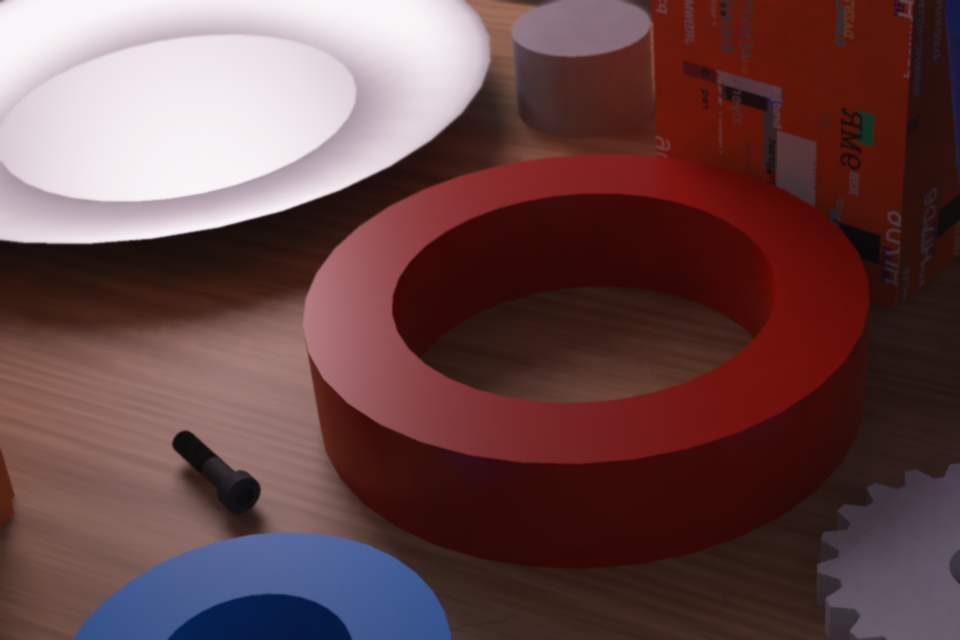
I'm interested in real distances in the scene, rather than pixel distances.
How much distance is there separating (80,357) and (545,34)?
0.148m

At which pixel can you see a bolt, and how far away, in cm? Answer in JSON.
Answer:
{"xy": [218, 473], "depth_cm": 33.5}

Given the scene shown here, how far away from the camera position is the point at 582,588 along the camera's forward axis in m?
0.308

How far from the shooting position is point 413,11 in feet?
1.625

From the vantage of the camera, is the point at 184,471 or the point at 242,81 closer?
the point at 184,471

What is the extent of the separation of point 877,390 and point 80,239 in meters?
0.181

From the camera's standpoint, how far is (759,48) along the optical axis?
0.363 metres

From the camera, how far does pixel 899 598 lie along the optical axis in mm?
289

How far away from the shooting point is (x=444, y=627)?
10.85 inches

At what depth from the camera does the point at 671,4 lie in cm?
37.4

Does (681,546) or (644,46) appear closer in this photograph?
(681,546)

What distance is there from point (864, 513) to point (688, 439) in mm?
35

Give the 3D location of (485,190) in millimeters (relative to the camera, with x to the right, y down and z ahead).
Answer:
(1, -28, 382)

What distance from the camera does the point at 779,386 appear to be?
31.3 centimetres

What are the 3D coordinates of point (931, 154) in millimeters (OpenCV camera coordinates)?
(93, -34, 360)

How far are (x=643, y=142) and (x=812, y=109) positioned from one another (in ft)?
0.287

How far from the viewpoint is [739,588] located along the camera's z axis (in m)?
0.305

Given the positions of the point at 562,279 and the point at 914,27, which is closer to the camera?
the point at 914,27
